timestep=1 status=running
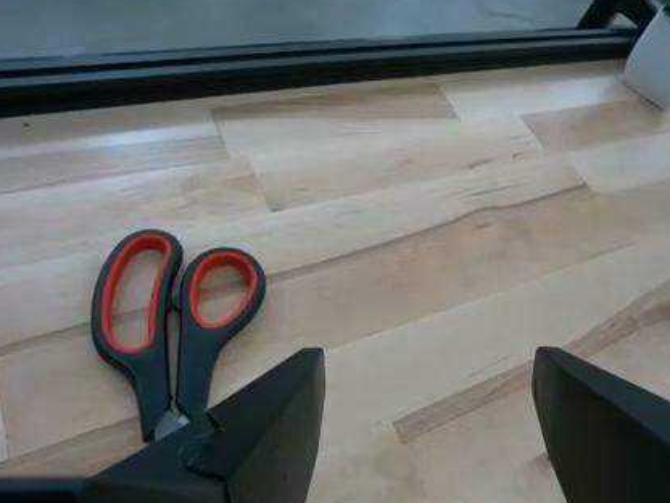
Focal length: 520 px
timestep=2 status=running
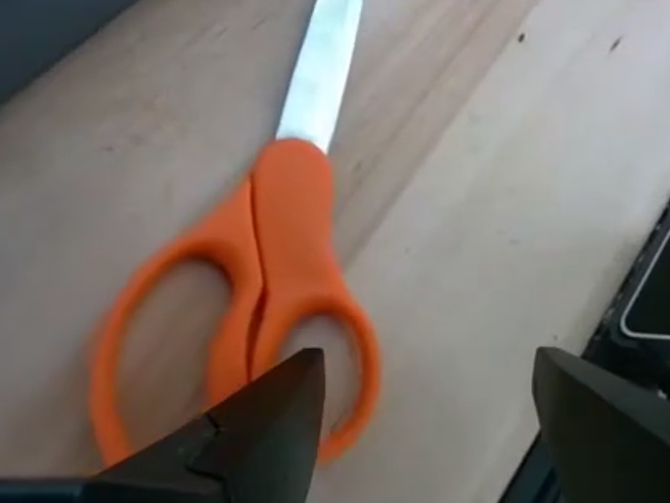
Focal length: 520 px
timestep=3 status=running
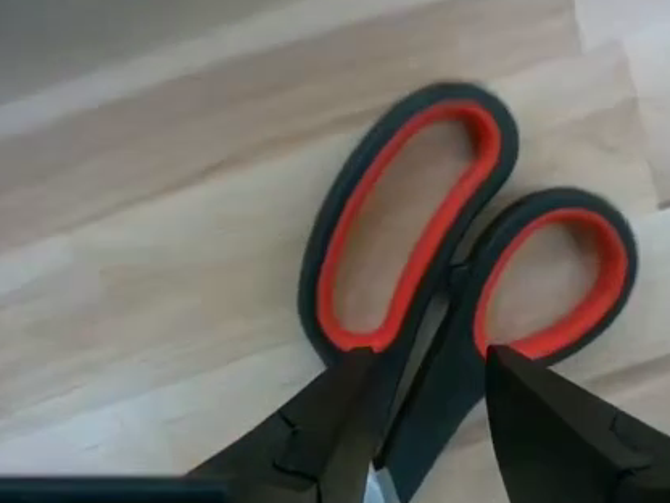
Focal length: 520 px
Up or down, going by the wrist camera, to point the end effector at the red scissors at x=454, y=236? Up
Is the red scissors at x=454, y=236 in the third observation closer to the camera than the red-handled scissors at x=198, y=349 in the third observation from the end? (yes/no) Yes
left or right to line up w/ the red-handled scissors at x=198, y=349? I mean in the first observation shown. Left
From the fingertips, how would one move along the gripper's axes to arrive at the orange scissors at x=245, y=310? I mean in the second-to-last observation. 0.039 m left; 0.012 m up; 0.001 m forward
